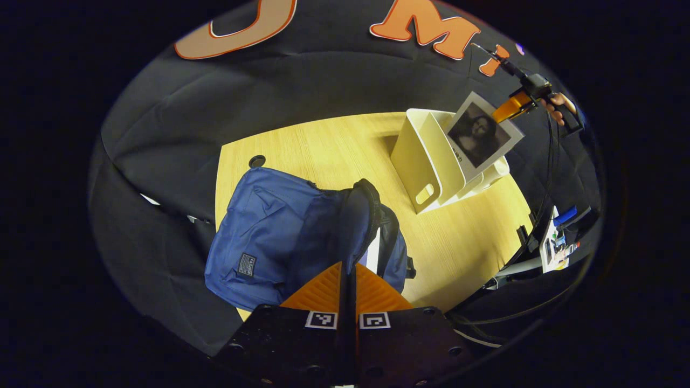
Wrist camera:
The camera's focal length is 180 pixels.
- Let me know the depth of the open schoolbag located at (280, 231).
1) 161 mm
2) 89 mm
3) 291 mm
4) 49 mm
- 3
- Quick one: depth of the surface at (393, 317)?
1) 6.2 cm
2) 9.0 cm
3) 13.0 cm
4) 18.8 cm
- 1
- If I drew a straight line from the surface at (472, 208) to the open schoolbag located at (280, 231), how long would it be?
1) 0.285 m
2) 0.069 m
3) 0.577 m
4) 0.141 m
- 3
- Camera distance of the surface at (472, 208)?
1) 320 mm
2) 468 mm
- 2
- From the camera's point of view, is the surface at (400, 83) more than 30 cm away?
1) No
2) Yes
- 2
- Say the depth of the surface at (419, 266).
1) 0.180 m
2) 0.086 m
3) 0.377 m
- 3
